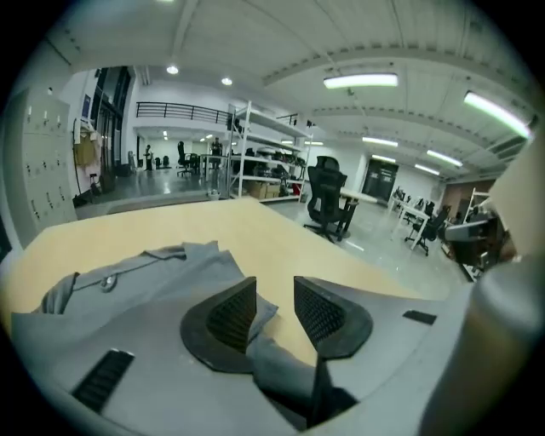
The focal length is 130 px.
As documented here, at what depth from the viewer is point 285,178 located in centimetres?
297.6

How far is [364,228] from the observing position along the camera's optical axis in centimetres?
266.4

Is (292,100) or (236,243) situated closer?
(236,243)

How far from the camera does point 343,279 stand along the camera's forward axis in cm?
23.9

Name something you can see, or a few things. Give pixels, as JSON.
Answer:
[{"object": "round button", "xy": [106, 283]}]

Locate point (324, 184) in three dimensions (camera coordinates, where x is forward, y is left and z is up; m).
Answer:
(1.374, -0.553, 0.365)

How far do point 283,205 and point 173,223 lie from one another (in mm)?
2879

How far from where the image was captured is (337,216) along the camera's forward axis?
149.9 centimetres

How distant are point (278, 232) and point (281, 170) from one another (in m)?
2.86

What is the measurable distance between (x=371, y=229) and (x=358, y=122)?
10.681 ft

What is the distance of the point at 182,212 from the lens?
1.327 feet

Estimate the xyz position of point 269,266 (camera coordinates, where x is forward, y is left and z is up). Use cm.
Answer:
(25.4, 1.3, -10.1)

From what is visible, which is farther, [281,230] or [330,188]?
[330,188]

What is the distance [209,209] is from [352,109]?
4.24 meters

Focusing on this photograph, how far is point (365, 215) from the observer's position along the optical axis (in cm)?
368.9

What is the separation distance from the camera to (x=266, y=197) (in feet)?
9.22

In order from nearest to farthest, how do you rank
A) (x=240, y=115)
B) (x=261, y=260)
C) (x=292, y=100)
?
(x=261, y=260)
(x=240, y=115)
(x=292, y=100)

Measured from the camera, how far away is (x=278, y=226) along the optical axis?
0.42 metres
